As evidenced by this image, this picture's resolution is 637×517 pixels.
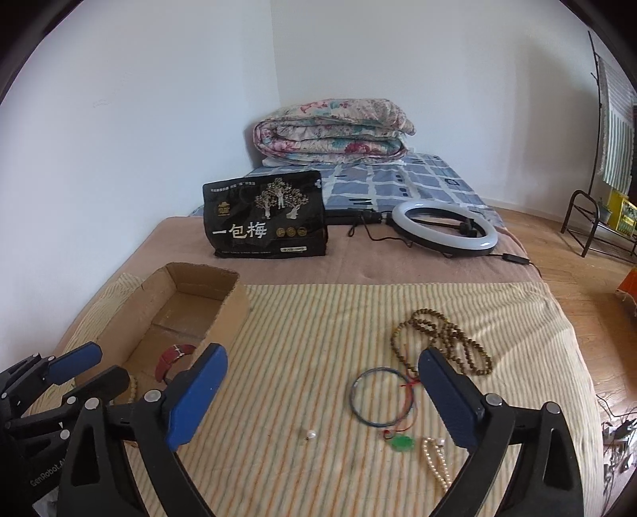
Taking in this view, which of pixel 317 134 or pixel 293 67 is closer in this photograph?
pixel 317 134

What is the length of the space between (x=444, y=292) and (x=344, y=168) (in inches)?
32.81

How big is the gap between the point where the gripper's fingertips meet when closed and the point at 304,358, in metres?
0.16

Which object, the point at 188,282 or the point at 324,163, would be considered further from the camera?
the point at 324,163

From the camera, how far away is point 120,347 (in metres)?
0.26

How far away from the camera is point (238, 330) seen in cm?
31.5

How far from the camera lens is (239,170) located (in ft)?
3.37

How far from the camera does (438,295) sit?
34.1 centimetres

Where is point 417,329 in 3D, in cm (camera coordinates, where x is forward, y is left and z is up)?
(29.5, -12.6, -6.9)

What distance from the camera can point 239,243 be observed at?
448 mm

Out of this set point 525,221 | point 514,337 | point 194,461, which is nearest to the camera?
point 194,461

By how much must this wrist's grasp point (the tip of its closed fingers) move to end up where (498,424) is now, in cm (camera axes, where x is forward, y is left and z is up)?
(-8.0, -5.3, -0.8)

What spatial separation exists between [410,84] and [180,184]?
1.39 metres

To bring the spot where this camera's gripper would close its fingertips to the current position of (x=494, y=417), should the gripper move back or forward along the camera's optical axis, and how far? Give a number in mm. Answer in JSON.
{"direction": "back", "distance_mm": 77}

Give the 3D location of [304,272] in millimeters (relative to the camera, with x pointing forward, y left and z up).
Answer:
(415, 26, 7)

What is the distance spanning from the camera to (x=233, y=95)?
840 millimetres

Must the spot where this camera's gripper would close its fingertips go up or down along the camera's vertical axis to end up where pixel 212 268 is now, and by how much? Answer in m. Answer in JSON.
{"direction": "up", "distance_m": 0.048}

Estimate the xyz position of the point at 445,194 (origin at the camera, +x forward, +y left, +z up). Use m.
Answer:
(0.734, -0.431, 0.284)

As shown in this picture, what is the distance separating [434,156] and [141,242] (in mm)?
1546

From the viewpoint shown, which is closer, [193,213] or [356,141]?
[193,213]

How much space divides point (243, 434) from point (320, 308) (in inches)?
7.72

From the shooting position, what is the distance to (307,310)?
34.1 centimetres

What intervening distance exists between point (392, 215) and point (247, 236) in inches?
12.21

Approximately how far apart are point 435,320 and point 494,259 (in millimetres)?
241

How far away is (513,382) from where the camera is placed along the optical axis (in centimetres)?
21.0

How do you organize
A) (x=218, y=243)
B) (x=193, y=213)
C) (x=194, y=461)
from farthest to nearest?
(x=193, y=213) > (x=218, y=243) > (x=194, y=461)

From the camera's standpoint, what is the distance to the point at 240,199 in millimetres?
422
